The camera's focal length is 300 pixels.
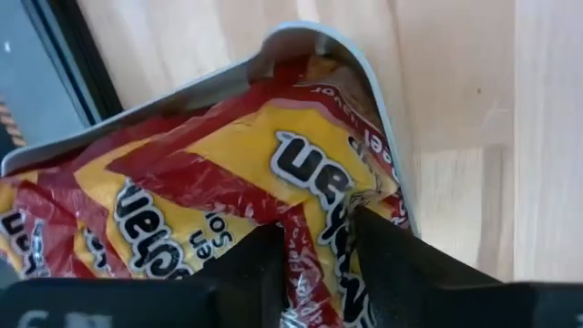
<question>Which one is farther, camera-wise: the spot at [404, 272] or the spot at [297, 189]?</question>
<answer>spot at [297, 189]</answer>
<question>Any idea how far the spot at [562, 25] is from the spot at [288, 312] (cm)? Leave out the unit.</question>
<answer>15.5</answer>
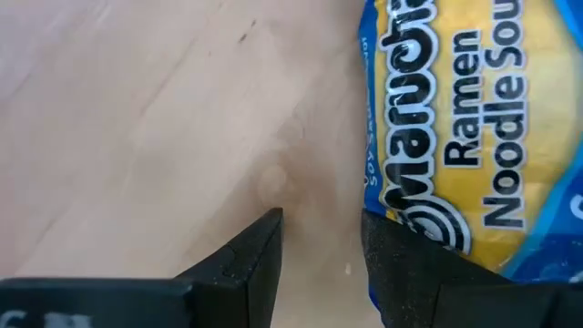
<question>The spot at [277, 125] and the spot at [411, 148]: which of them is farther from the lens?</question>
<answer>spot at [277, 125]</answer>
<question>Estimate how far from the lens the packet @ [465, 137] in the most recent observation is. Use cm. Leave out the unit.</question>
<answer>8.3</answer>
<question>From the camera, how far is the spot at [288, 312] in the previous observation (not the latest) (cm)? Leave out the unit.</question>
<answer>9.1</answer>
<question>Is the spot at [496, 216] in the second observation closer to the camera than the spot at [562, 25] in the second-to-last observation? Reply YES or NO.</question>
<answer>YES</answer>
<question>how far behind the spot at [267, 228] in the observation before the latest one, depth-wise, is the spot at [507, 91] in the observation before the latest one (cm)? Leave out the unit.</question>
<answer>4.8</answer>
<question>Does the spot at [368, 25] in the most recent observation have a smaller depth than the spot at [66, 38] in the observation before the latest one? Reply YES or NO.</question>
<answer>YES</answer>
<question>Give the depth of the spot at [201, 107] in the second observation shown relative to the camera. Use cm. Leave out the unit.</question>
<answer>11.7</answer>
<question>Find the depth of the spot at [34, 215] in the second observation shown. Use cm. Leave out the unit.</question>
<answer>10.9</answer>
